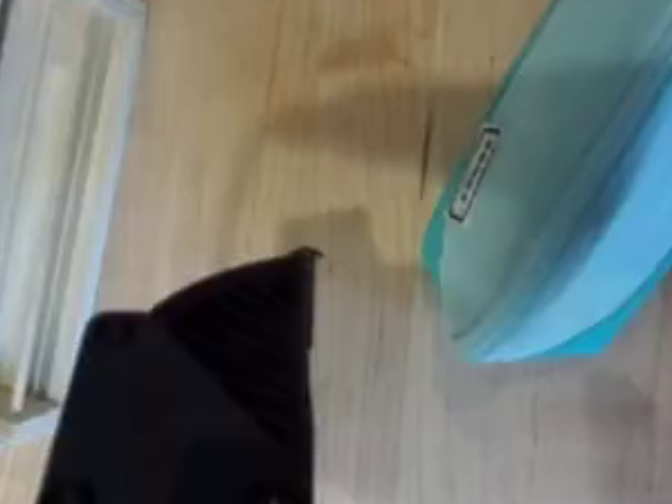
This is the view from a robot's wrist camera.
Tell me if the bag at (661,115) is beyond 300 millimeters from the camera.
no
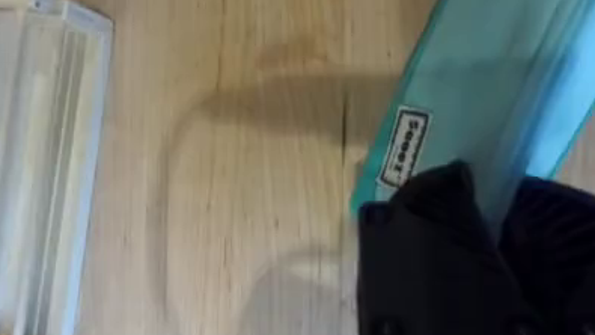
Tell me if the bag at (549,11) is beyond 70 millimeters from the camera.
yes
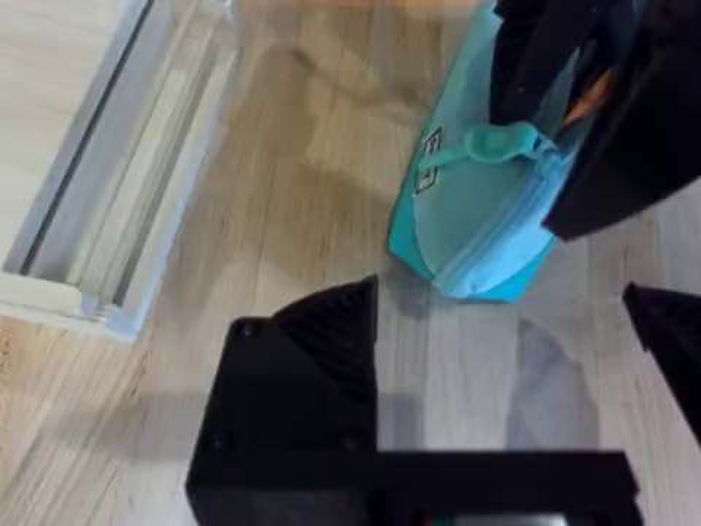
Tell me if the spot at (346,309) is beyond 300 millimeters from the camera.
no
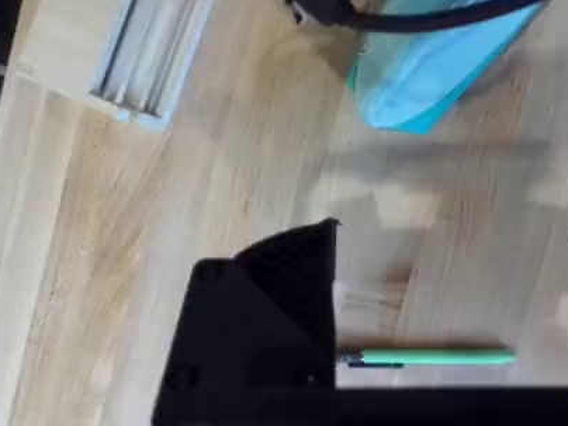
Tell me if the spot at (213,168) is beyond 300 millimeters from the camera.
yes
